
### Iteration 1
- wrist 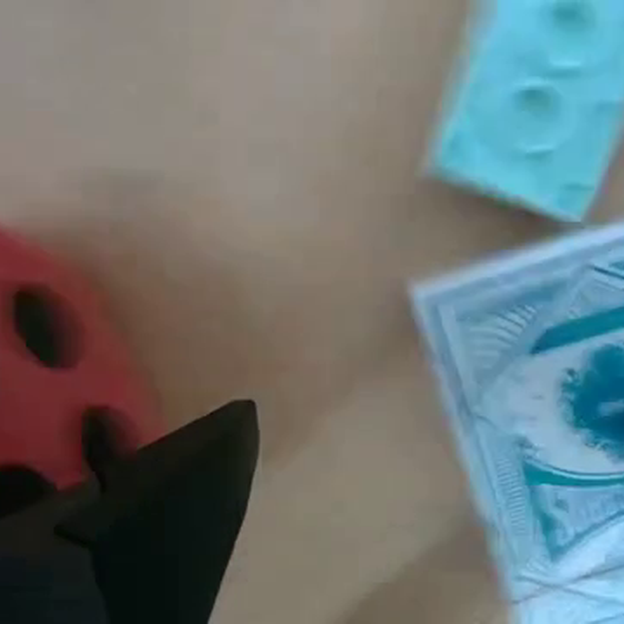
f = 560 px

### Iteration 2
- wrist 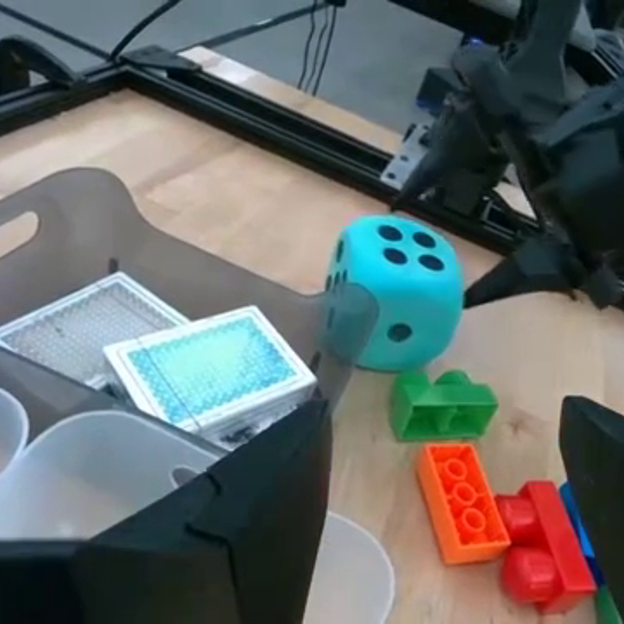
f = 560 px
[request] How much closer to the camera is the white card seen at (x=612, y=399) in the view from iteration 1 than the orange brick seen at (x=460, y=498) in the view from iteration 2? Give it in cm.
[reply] 19.0 cm

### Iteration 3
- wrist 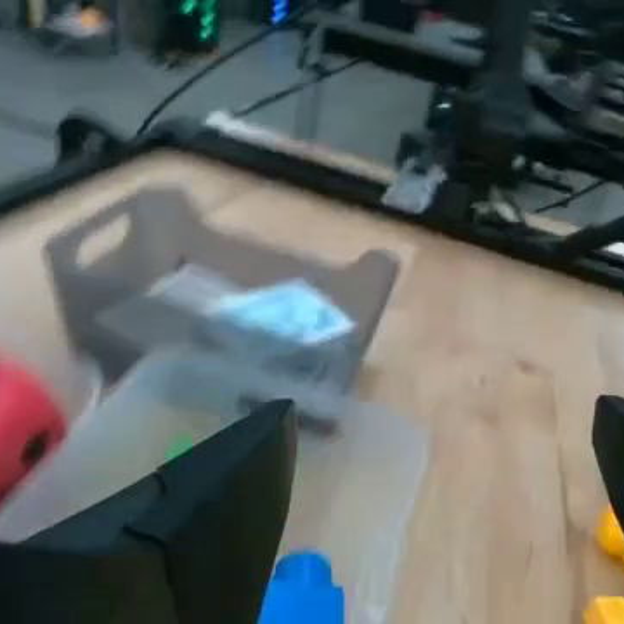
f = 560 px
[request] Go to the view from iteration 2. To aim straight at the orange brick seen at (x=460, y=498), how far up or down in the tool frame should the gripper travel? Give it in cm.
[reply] down by 14.6 cm
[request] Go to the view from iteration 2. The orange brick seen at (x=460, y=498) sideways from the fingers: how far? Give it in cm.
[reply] right by 2.8 cm

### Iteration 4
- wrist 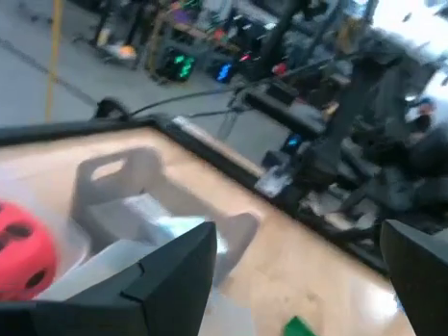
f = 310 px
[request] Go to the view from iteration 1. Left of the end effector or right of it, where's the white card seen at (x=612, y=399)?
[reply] right

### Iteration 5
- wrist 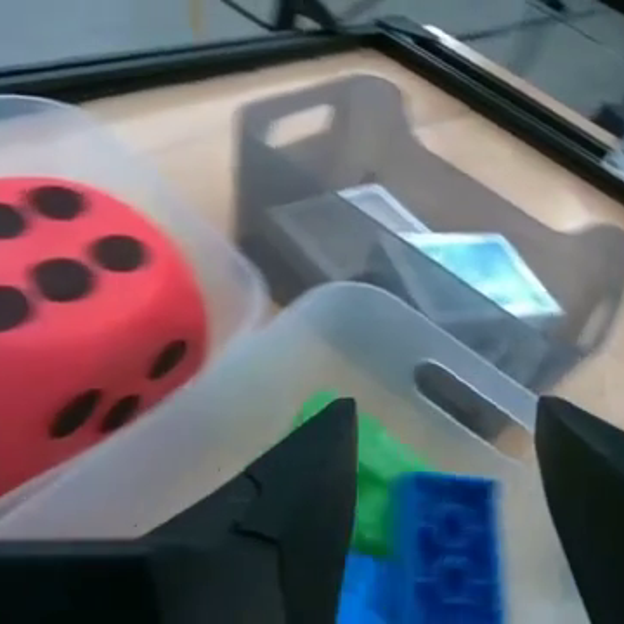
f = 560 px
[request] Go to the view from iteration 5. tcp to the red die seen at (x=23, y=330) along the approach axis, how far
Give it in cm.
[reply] 3.8 cm
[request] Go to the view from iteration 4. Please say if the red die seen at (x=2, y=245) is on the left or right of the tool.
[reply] left
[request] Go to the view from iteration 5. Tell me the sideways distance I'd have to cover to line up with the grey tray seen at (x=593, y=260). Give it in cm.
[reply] right by 10.6 cm
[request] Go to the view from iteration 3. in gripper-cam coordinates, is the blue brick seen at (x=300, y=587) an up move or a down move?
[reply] down
